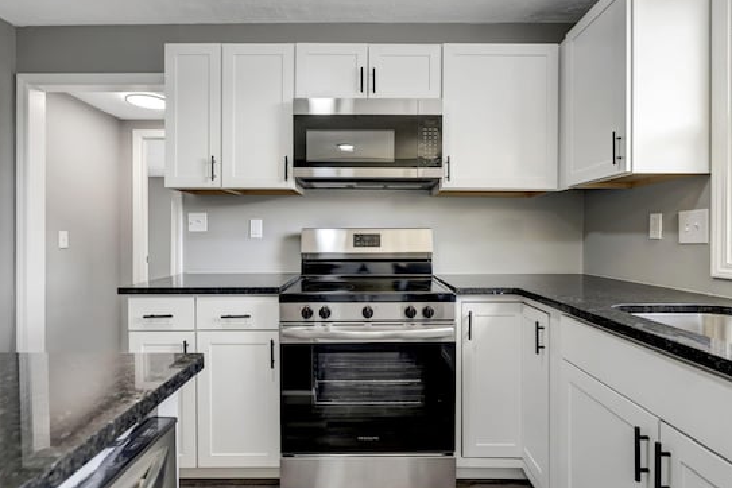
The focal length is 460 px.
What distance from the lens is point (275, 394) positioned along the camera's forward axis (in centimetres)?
211

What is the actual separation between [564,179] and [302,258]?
56.3 inches

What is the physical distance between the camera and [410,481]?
2006 mm

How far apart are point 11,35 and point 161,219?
4.31 metres

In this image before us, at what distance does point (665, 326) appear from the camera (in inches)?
43.7

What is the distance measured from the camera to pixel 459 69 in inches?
91.8

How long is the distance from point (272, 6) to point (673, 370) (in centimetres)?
236

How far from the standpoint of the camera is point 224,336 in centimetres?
211

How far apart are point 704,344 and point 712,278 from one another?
934 millimetres

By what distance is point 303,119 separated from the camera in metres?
2.26

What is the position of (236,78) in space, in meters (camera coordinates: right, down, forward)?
(-0.65, -0.83, 2.33)

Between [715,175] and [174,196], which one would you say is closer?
[715,175]

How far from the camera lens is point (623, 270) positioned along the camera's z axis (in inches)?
88.6

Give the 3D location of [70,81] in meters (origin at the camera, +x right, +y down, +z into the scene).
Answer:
(-1.68, -0.92, 2.66)

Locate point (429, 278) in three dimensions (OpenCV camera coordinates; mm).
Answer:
(343, 186, 2479)

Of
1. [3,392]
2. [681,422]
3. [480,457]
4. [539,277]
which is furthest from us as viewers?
[539,277]

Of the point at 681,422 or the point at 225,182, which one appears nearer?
the point at 681,422

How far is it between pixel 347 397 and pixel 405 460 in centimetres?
38

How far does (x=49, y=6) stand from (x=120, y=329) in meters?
2.68

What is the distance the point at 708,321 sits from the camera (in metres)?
1.48

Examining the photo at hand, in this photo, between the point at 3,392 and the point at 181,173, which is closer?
the point at 3,392

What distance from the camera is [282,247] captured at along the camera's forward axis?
2.70 metres

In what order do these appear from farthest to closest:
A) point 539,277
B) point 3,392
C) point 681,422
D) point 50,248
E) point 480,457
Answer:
point 50,248 → point 539,277 → point 480,457 → point 681,422 → point 3,392
